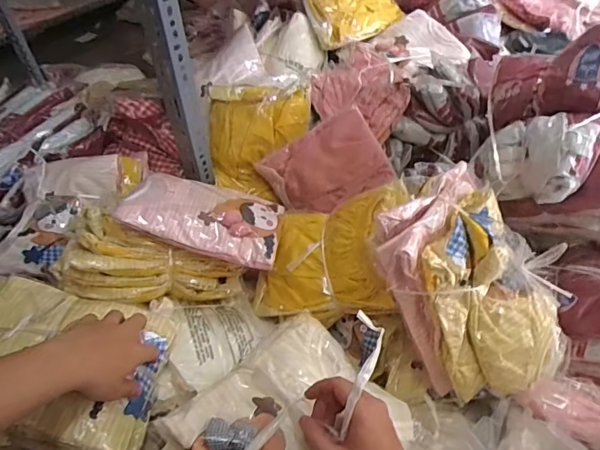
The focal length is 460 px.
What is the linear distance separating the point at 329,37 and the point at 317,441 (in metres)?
0.94

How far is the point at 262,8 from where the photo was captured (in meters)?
1.21

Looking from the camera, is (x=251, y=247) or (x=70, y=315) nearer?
(x=70, y=315)

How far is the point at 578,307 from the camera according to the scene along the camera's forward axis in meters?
0.72

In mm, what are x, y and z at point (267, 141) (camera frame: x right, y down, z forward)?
(-67, -175, 967)

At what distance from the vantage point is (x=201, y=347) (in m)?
0.71

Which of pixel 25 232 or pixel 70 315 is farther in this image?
pixel 25 232

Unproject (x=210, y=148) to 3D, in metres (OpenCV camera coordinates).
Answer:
(-0.186, -0.159, 0.969)

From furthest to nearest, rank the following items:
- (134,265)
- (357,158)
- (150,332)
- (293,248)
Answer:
(357,158) > (293,248) > (134,265) > (150,332)

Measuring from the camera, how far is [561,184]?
0.67 m

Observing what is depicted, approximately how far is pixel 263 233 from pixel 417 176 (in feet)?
1.05

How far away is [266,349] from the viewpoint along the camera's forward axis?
0.65 metres

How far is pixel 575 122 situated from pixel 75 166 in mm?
927

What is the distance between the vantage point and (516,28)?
1500mm

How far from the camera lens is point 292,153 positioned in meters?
0.95

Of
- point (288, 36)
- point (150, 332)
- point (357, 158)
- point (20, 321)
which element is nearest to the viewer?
point (20, 321)

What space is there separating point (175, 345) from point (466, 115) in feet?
2.41

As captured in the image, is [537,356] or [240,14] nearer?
[537,356]

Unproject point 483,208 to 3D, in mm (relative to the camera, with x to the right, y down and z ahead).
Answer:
(266, -23, 668)

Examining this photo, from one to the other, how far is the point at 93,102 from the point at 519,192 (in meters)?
1.01

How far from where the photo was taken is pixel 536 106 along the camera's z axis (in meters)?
0.79

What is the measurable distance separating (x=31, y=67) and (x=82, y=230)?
804mm

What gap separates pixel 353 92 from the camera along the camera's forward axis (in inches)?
40.95
